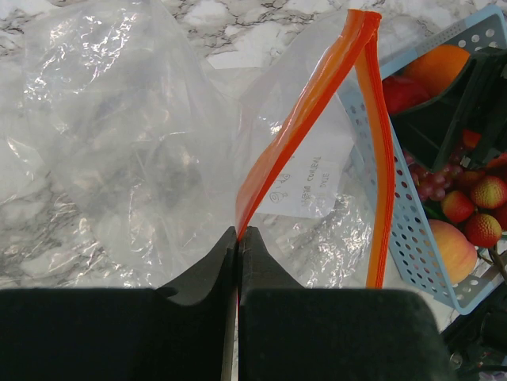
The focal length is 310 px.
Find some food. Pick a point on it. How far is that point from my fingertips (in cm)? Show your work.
Where the fingertips would meet: pixel (241, 233), depth ~ 14.9 cm
Food: pixel (458, 253), depth ~ 35.6 cm
Ahead = object depth - fingertip depth = 35.6 - 14.9 = 20.7 cm
Right of the fingertips ~ 24.1 cm
Down from the fingertips ~ 5.0 cm
Straight-line distance = sqrt(ahead**2 + right**2 + down**2) = sqrt(20.7**2 + 24.1**2 + 5.0**2) = 32.2 cm
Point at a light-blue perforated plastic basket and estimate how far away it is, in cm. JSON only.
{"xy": [413, 246], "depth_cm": 36.0}
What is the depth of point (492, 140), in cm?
23.8
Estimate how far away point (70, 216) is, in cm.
26.4
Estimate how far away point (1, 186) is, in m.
0.244
